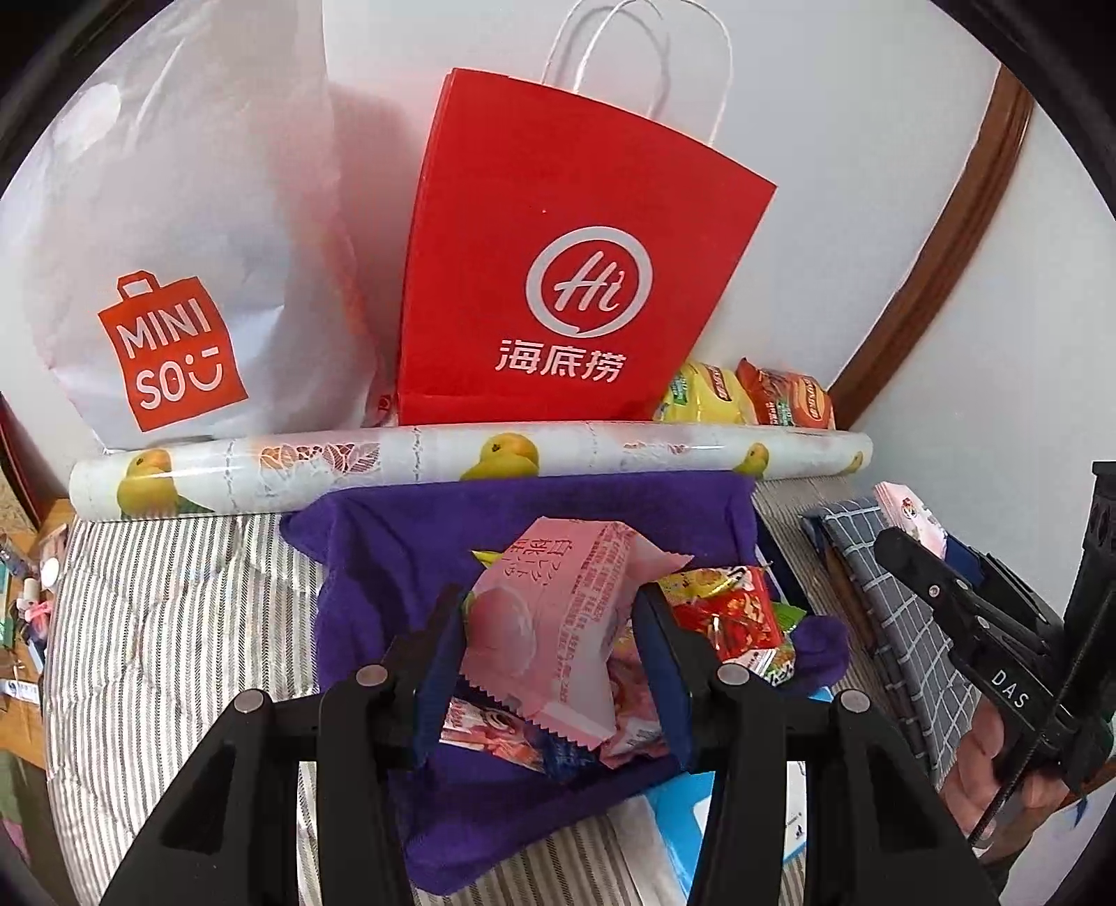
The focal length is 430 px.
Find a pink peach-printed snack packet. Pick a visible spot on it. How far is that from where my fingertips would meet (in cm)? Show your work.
Where the fingertips would meet: pixel (549, 595), depth ≈ 13.1 cm
Pink peach-printed snack packet: pixel (548, 608), depth ≈ 10.1 cm
Forward = object depth - fingertip depth = 10.1 - 13.1 = -3.0 cm
Right of the fingertips ≈ 0.0 cm
Down from the fingertips ≈ -0.5 cm
Straight-line distance = √(forward² + right² + down²) = √((-3.0)² + 0.0² + (-0.5)²) = 3.0 cm
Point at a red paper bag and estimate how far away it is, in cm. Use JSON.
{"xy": [579, 237], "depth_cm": 22.3}
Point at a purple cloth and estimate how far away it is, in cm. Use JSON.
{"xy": [389, 546], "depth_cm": 24.8}
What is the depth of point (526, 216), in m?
0.206
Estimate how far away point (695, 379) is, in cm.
42.3
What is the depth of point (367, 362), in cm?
28.0
